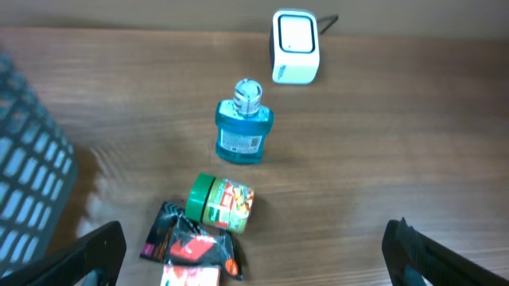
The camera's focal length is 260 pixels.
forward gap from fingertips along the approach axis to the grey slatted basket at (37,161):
6.9in
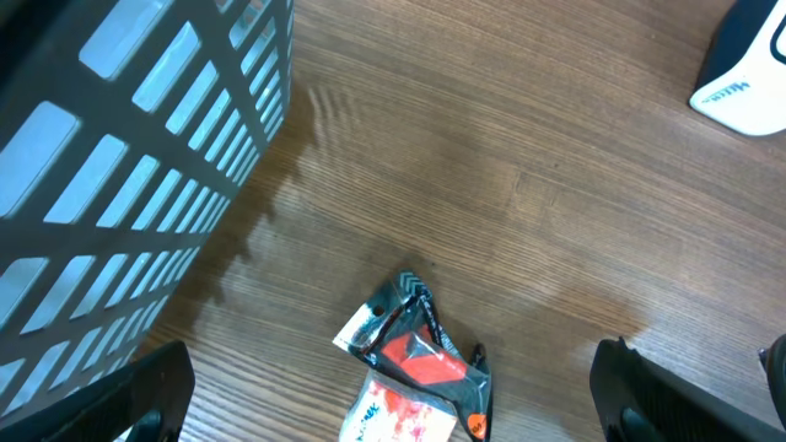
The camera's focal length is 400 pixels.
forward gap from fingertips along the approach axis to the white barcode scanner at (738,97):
11.5in
